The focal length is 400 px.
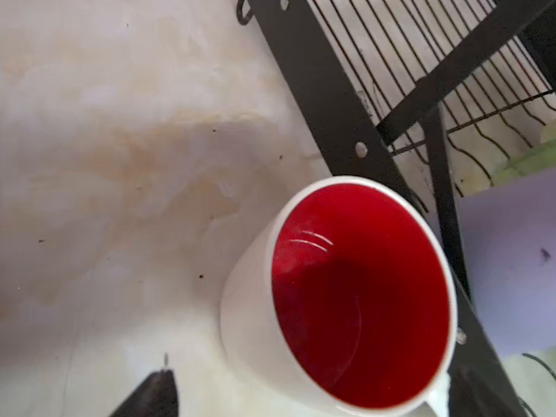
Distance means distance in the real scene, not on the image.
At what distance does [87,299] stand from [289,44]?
16.6 cm

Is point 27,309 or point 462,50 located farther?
point 27,309

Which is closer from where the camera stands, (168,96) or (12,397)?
(12,397)

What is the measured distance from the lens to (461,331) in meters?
0.185

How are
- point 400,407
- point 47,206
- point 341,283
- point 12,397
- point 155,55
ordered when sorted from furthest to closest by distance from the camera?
point 155,55 → point 341,283 → point 47,206 → point 12,397 → point 400,407

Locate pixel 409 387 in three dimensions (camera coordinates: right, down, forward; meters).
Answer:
(0.051, 0.063, 0.156)

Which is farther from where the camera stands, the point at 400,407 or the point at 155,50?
the point at 155,50

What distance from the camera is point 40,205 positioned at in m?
0.204

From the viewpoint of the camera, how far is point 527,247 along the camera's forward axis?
16.8cm

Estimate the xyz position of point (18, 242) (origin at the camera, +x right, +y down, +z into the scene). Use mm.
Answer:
(-117, 13, 196)

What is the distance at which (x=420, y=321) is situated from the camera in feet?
0.583

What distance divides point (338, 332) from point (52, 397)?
0.435 ft

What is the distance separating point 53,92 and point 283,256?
150mm

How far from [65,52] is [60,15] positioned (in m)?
0.025

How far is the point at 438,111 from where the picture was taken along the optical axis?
0.558ft

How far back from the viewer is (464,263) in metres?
0.179

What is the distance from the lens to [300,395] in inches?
6.04

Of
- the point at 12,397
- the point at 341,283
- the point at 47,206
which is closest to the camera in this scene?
the point at 12,397

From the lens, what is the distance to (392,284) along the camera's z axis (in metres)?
0.198

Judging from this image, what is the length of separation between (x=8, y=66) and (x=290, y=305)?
0.192 metres

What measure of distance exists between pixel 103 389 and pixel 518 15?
217mm

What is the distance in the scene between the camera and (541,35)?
1.168ft

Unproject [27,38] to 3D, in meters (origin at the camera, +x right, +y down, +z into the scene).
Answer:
(-0.139, -0.090, 0.227)
